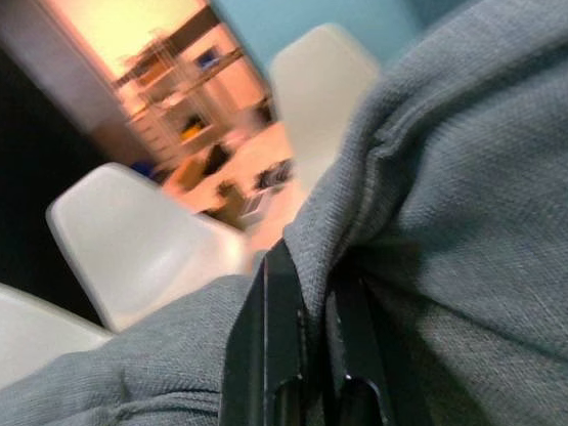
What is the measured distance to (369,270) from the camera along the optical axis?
0.091m

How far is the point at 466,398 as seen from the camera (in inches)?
3.43

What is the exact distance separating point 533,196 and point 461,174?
0.011m

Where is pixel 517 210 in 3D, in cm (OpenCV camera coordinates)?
(3.8, 0.0, 6.9)

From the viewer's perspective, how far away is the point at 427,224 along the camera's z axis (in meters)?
0.079

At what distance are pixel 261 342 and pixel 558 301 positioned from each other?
5.0 cm

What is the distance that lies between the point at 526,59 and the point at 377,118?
2.3 centimetres

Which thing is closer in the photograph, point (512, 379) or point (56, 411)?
point (512, 379)

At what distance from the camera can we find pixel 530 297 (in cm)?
7.4

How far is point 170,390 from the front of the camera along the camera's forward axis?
9.8cm

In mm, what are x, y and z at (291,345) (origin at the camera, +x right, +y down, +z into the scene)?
(1, 23, 72)

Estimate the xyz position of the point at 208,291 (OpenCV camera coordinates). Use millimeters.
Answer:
(-23, 24, 126)

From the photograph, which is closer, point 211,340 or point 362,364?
point 362,364

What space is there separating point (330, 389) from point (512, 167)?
0.158ft

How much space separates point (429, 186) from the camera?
0.243 ft

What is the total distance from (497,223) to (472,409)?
4.1 centimetres

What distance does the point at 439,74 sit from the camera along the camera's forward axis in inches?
2.56

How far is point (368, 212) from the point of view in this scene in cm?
8.1

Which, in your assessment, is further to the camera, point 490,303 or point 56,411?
point 56,411

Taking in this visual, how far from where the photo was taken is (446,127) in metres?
0.068
